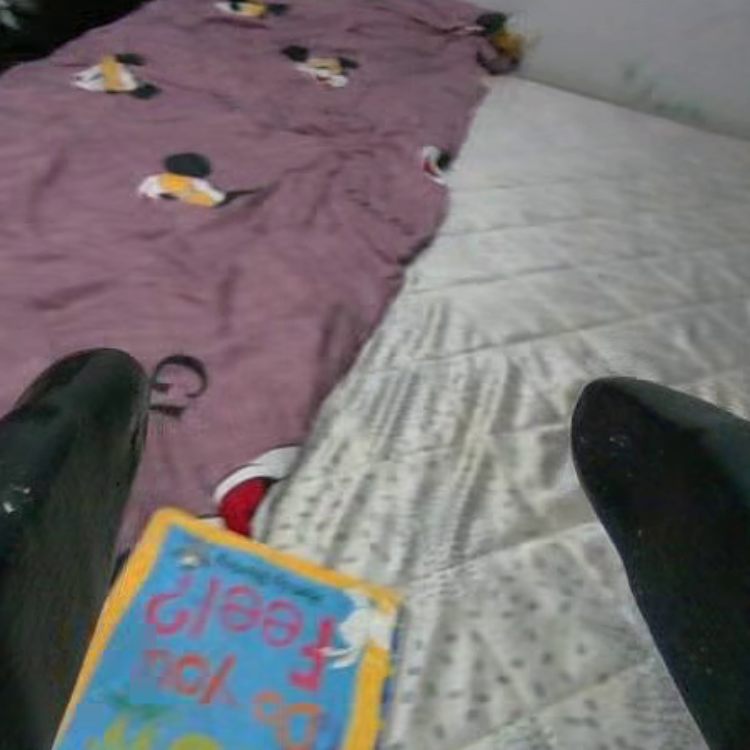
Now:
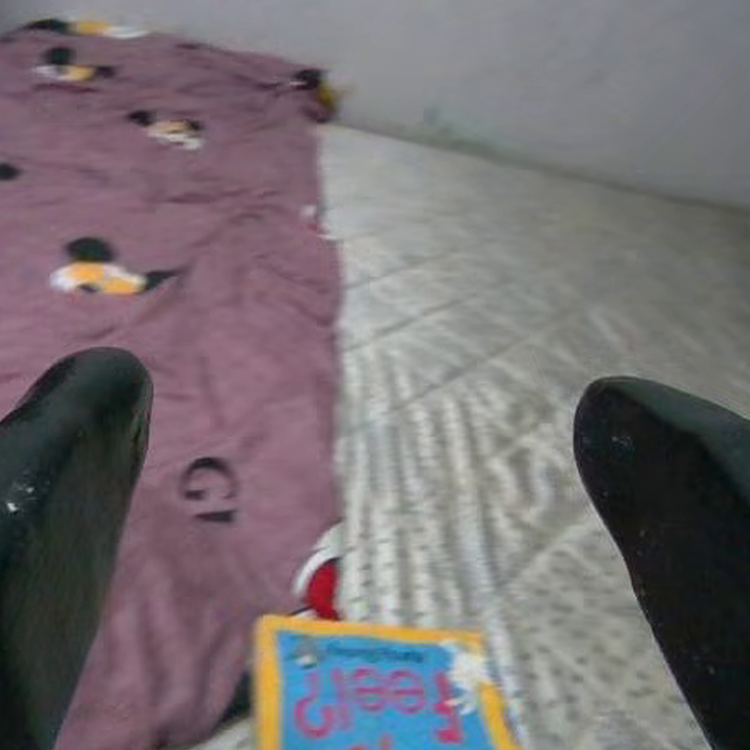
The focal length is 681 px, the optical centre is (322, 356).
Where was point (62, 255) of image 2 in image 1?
[159, 166]
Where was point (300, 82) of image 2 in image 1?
[479, 27]
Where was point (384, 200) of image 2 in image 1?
[533, 155]
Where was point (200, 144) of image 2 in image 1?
[346, 81]
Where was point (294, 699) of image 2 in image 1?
[155, 590]
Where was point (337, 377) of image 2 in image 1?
[382, 315]
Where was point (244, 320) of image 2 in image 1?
[300, 245]
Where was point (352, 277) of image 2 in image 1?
[455, 225]
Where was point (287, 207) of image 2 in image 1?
[407, 148]
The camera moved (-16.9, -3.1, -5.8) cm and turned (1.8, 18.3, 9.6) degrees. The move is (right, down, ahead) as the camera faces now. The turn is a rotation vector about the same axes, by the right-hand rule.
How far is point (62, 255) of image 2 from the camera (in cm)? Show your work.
Match in image 1: (159, 166)
Lens distortion: small
Without the rotation = (159, 166) rotated by (-1.8, -18.3, -9.6) degrees = (-130, 216)
Disparity in x = -130 − 62 = -192 px
Pixels from centre = -130 − 322 = -452 px
Depth = (focal length × move right − pixels from centre × move ahead) ÷ disparity = (681 × (-16.9) − (-452) × (-5.8)) ÷ (-192) = (-11508.9 − 2621.6) ÷ (-192) = -14130.5 ÷ (-192) = 73.6 cm
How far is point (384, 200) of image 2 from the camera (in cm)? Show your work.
Match in image 1: (533, 155)
Lens distortion: small
Without the rotation = (533, 155) rotated by (-1.8, -18.3, -9.6) degrees = (277, 172)
Disparity in x = 277 − 384 = -107 px
Pixels from centre = 277 − 322 = -45 px
Depth = (focal length × move right − pixels from centre × move ahead) ÷ disparity = (681 × (-16.9) − (-45) × (-5.8)) ÷ (-107) = (-11508.9 − 261) ÷ (-107) = -11769.9 ÷ (-107) = 110.0 cm
